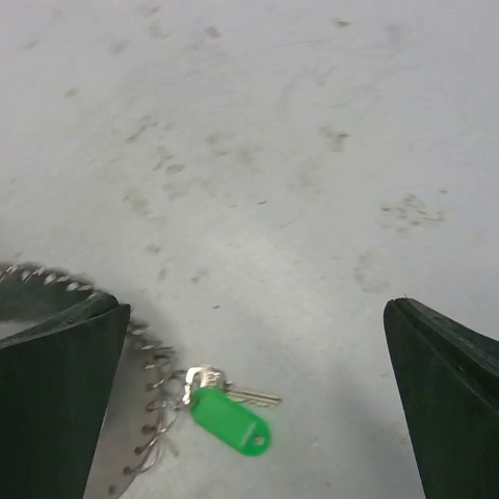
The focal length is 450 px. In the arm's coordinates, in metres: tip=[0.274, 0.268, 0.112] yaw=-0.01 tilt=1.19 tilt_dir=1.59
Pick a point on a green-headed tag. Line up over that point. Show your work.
Green-headed tag: at (221, 415)
Going straight down, the gripper lands at: (270, 343)
Error right in the image ≈ -0.026 m
Error up in the image ≈ -0.038 m
Image right, in the arm's axes = (cos(yaw), sin(yaw)) = (cos(-0.01), sin(-0.01)) = (1.000, -0.010)
Image up, in the arm's axes = (-sin(yaw), cos(yaw)) = (0.010, 1.000)
Move = error right × image right + error up × image up = -0.026 × (1.000, -0.010) + (-0.038) × (0.010, 1.000) = (-0.026, -0.038) m
Goal = tip + move = (0.274, 0.268) + (-0.026, -0.038) = (0.248, 0.230) m
Length of the move = √((-0.026)² + (-0.038)²) = 0.046 m
Already lined up (within 0.02 m)? 0.046 ≥ 0.02, so no
